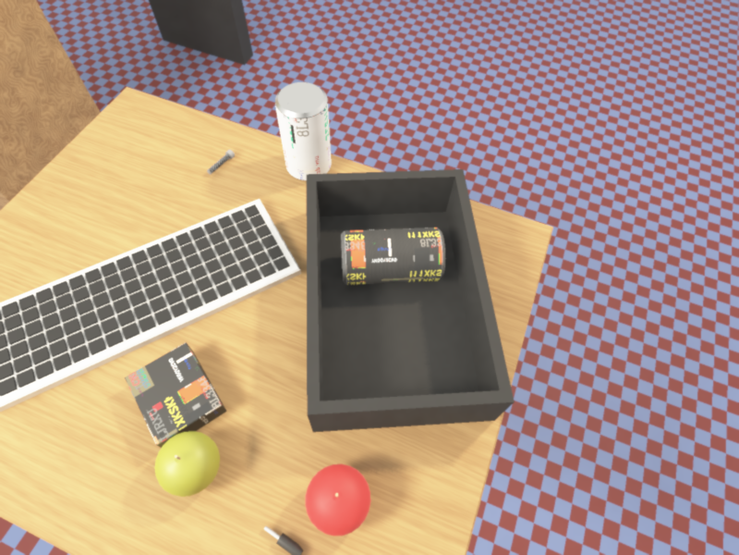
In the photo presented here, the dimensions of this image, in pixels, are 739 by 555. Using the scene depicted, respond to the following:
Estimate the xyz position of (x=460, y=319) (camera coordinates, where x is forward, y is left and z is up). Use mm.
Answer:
(585, -111, -51)

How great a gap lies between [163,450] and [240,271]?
223 mm

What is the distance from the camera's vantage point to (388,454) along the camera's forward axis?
1.662 feet

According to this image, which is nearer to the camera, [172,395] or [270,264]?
[172,395]

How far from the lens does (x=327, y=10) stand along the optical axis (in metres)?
2.37

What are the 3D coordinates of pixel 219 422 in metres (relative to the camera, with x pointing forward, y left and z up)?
(0.519, 0.163, -0.157)

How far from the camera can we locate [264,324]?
57.8 cm

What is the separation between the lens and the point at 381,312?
58.7 centimetres

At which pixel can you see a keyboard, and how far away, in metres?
(137, 300), 0.570 metres

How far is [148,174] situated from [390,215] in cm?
35.6

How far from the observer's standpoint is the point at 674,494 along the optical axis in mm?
1296

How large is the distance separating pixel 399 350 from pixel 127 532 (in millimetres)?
330

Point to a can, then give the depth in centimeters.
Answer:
[393,255], 55.6 centimeters

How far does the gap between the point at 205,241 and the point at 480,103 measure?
1751mm

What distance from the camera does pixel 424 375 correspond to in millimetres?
549

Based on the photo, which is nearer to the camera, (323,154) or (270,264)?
(270,264)

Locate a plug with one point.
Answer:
[285, 542]

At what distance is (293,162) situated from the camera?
662mm

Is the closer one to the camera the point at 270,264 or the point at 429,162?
the point at 270,264

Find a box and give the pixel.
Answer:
[175, 394]

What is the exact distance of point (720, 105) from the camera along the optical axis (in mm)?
2096
